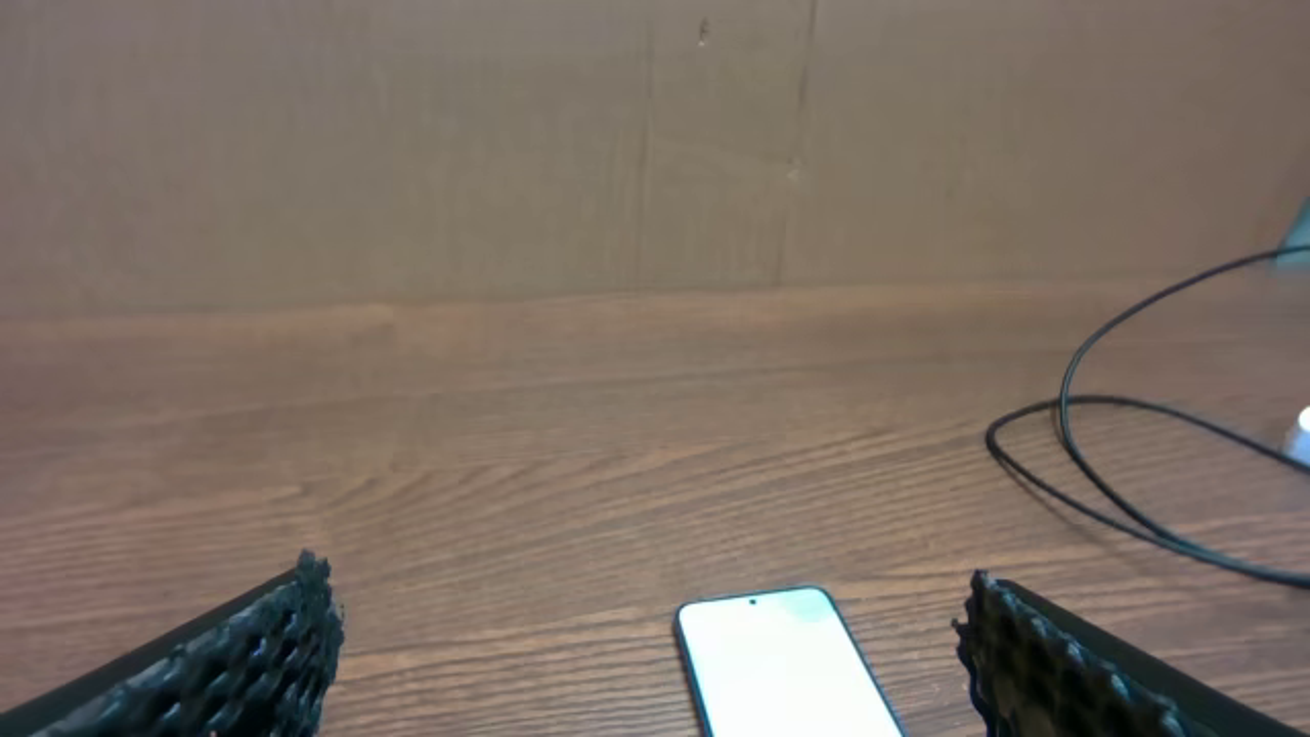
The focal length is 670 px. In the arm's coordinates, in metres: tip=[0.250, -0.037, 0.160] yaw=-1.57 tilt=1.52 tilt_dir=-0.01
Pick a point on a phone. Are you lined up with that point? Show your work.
Phone: at (780, 674)
Spot straight below the gripper: below the image
Error right in the image ≈ 0.065 m
Error up in the image ≈ 0.112 m
Image right, in the arm's axes = (cos(yaw), sin(yaw)) = (cos(-1.57), sin(-1.57)) = (0.001, -1.000)
Image up, in the arm's axes = (-sin(yaw), cos(yaw)) = (1.000, 0.001)
Move = error right · image right + error up · image up = 0.065 · (0.001, -1.000) + 0.112 · (1.000, 0.001) = (0.112, -0.065) m
New position = tip + move = (0.250, -0.037) + (0.112, -0.065) = (0.362, -0.102) m
Length of the move = √(0.112² + (-0.065)²) = 0.129 m
Lined up (within 0.02 m)? 0.129 ≥ 0.02, so no
